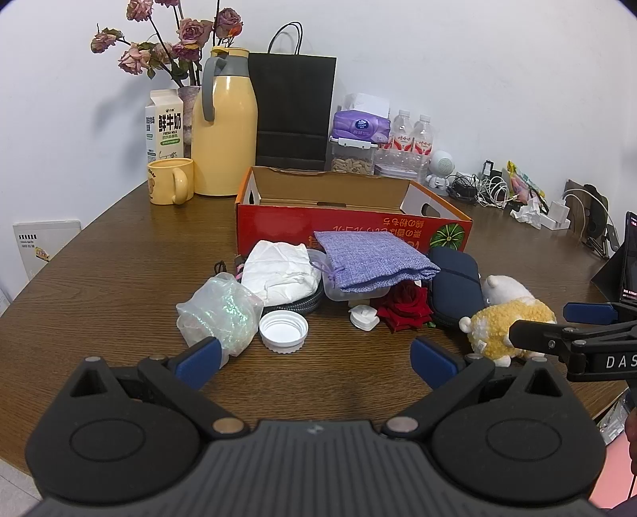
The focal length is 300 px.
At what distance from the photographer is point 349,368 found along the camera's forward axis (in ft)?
0.765

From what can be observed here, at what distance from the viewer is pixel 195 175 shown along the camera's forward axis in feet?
1.827

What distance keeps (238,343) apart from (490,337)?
21.1 centimetres

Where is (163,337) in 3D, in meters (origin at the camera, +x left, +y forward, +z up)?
(0.137, 0.236, -0.064)

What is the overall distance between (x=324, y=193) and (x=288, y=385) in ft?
1.406

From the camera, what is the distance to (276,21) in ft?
1.931

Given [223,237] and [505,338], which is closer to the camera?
[505,338]

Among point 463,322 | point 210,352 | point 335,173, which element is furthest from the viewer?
point 335,173

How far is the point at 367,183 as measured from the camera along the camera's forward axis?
1.868 feet

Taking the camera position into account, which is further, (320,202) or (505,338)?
(320,202)

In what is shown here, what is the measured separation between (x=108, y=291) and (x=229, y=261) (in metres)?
0.155

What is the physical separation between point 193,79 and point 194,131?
18.0 cm

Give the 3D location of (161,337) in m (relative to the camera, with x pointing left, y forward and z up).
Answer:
(0.139, 0.236, -0.064)

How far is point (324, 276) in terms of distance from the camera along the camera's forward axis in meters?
0.285

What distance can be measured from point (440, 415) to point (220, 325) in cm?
16.4

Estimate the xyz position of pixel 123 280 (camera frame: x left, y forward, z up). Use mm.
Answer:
(230, 299, -16)

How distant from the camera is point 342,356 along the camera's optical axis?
0.243 meters

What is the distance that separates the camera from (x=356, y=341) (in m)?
0.263

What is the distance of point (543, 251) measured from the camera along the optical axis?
1.770 ft

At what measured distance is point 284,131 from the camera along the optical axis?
659mm

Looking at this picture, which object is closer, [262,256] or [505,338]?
[505,338]

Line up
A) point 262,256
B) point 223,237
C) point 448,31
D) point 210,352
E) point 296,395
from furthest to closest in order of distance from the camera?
point 448,31, point 223,237, point 262,256, point 296,395, point 210,352

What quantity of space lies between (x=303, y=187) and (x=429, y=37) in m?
0.638
